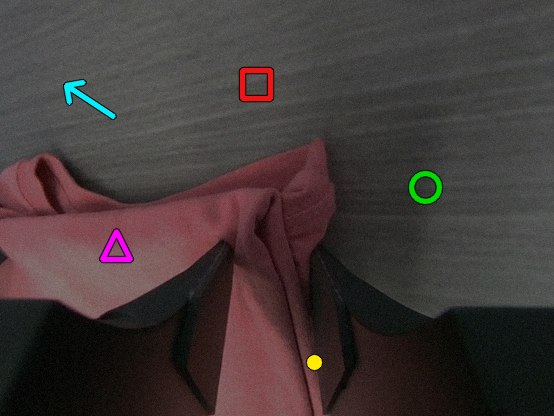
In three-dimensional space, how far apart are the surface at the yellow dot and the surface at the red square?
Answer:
0.113 meters
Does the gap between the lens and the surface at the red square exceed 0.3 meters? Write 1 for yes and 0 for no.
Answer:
0
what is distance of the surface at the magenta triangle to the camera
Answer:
0.177 meters
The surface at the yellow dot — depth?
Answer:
0.143 meters
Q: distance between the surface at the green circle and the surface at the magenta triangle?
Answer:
0.142 meters
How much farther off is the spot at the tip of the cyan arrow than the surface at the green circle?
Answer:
0.069 meters
